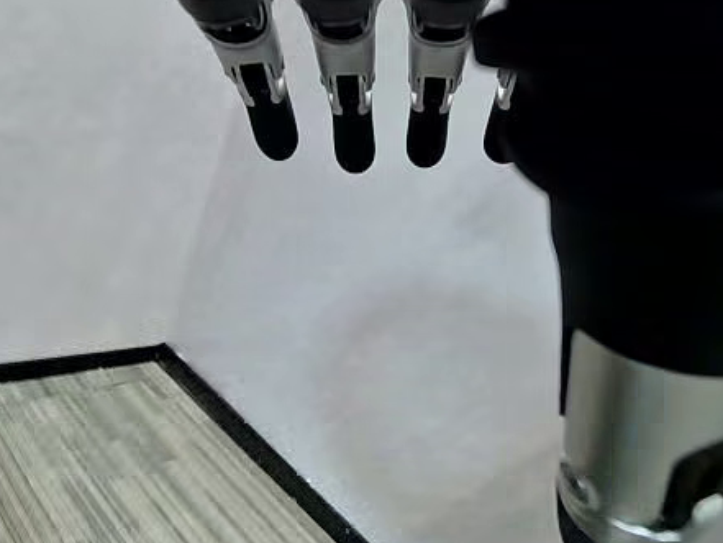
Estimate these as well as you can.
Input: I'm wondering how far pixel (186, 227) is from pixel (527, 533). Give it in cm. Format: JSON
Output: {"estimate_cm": 85.4}
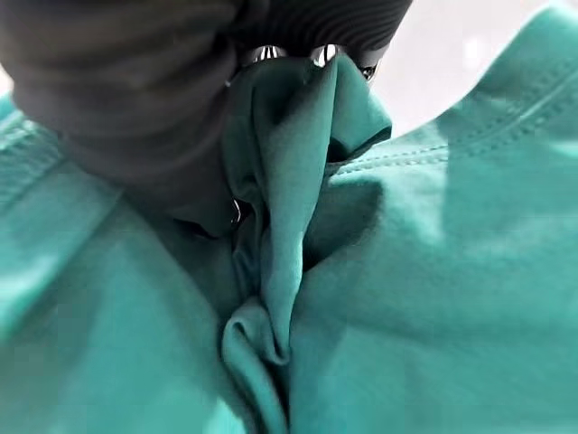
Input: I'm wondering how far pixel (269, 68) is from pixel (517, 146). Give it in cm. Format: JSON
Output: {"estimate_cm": 6.8}
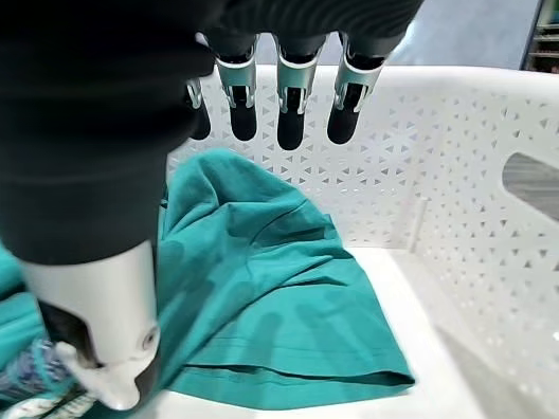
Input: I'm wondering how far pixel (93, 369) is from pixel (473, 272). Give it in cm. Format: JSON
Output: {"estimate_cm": 23.1}
